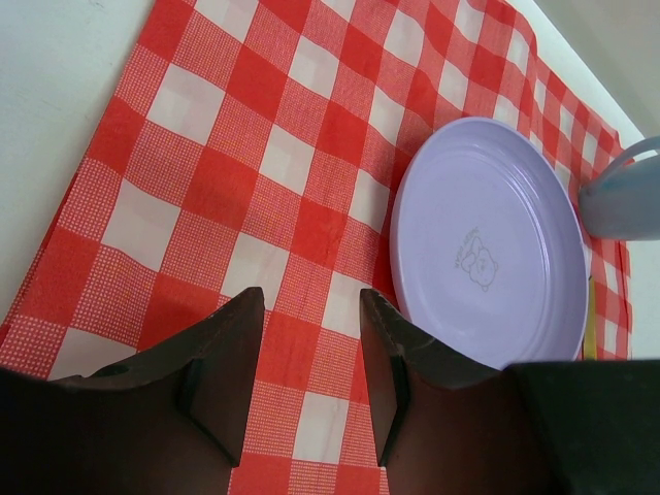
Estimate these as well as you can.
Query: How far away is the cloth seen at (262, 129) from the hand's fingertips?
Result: 10.7 centimeters
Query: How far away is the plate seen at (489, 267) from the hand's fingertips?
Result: 19.1 centimeters
